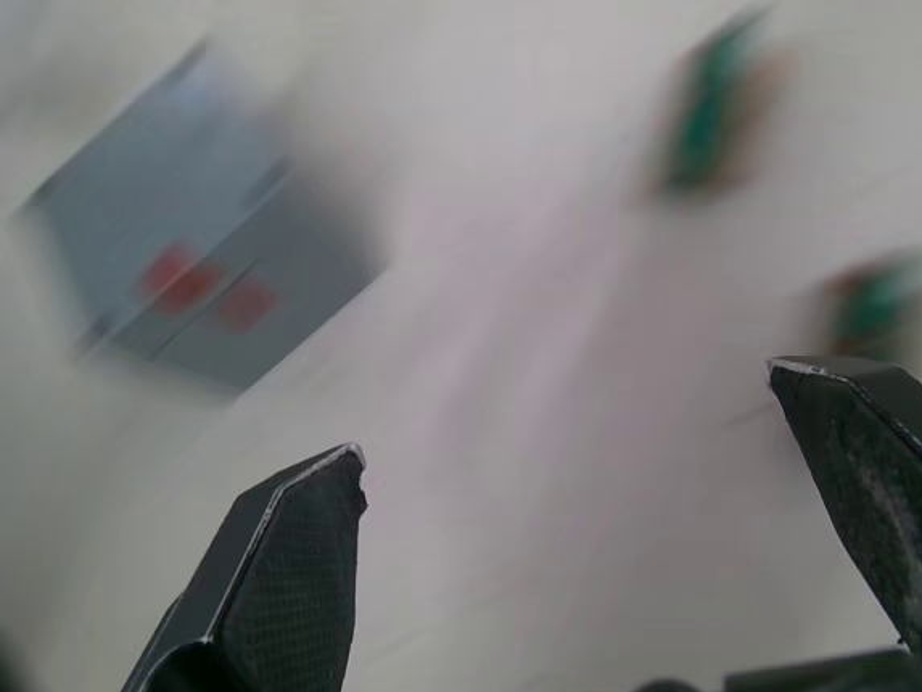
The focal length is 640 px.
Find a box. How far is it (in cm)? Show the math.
Location: (201, 240)
Opposite edges: (82, 339), (287, 161)
Size in pixels = √((287 − 82)² + (339 − 161)²) = 271 px
True size ≈ 6.9 cm
Distance = focal length × true size ÷ size in pixels = 640 × 6.9 ÷ 271 = 16.3 cm
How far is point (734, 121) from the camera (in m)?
0.19
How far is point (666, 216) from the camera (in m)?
0.19
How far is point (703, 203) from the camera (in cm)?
18.7
